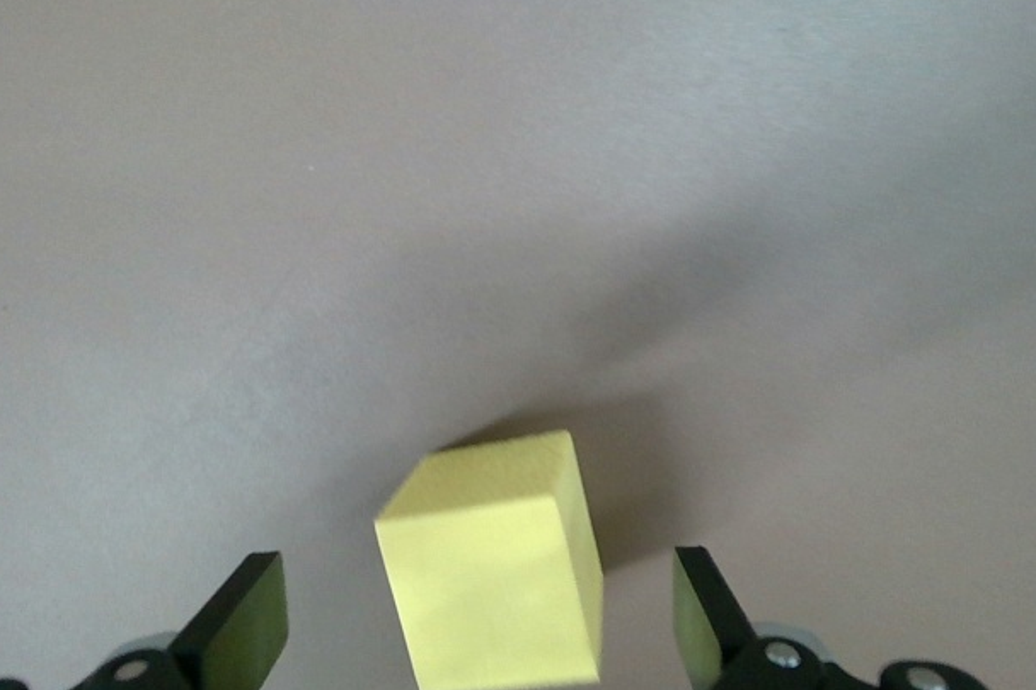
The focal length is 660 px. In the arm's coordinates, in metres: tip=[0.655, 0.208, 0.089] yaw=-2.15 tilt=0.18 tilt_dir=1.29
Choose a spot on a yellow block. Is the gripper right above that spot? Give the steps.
Yellow block: at (484, 535)
Where the gripper would land: (516, 477)
Offset right in the picture ≈ -0.007 m
Offset up in the picture ≈ -0.014 m
Picture right, in the arm's axes = (cos(yaw), sin(yaw)) = (cos(-2.15), sin(-2.15)) = (-0.547, -0.837)
Picture up, in the arm's axes = (-sin(yaw), cos(yaw)) = (0.837, -0.547)
Move = offset right × picture right + offset up × picture up = -0.007 × (-0.547, -0.837) + (-0.014) × (0.837, -0.547) = (-0.008, 0.014) m
New position = tip + move = (0.655, 0.208) + (-0.008, 0.014) = (0.647, 0.222) m
Length of the move = √((-0.008)² + 0.014²) = 0.016 m
Lined up (within 0.02 m)? 0.016 < 0.02, so yes
